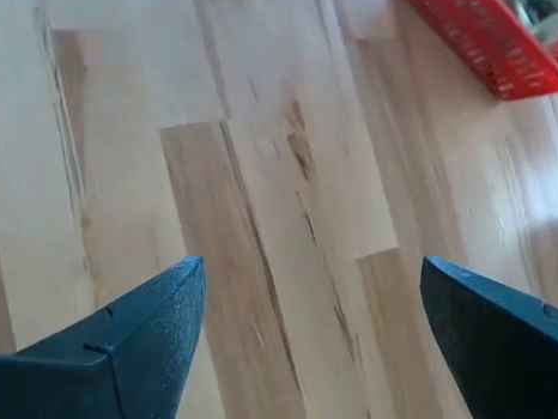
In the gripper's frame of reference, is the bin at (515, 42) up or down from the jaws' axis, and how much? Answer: 6.7 centimeters up
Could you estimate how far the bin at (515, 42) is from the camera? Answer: around 24.7 centimeters
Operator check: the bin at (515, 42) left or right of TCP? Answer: right
